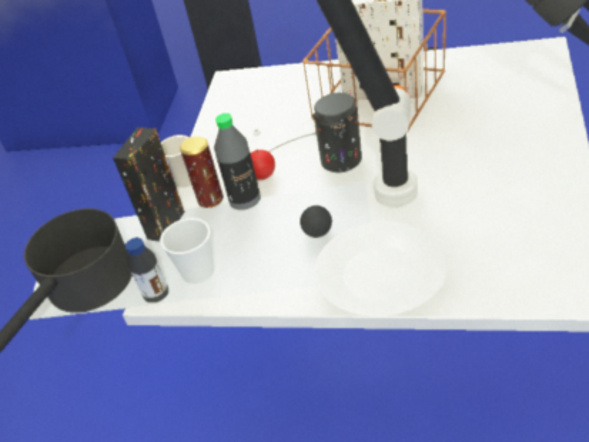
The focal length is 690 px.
What's the depth to pixel x=320, y=130?
a) 1.28 m b) 2.00 m
Answer: a
How far back from the lens is the ball seen at x=315, y=221?
a) 0.52 m b) 1.17 m c) 1.77 m d) 0.78 m
Answer: b
Which one is more in the foreground, pixel x=265, y=136 or the box seen at x=149, y=183?
a) the box seen at x=149, y=183 b) pixel x=265, y=136
Answer: a
How distant is the ball seen at x=315, y=221 from the jar seen at x=337, y=131?
a) 0.19 m b) 0.04 m c) 0.07 m d) 0.12 m
Answer: a
